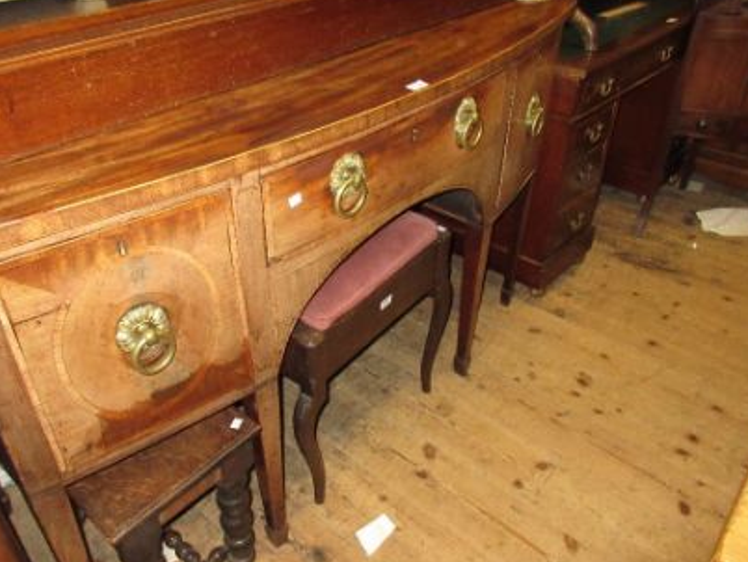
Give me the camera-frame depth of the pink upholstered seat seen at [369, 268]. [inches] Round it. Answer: I'd say 75 in.
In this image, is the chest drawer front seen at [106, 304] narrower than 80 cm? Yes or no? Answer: yes
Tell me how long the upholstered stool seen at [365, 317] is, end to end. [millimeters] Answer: Around 562 mm, longest side.
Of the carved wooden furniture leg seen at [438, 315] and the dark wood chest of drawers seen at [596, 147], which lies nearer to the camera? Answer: The carved wooden furniture leg, by the look of it.
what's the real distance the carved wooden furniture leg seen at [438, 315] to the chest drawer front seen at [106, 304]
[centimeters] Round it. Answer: About 108 cm, straight-line.
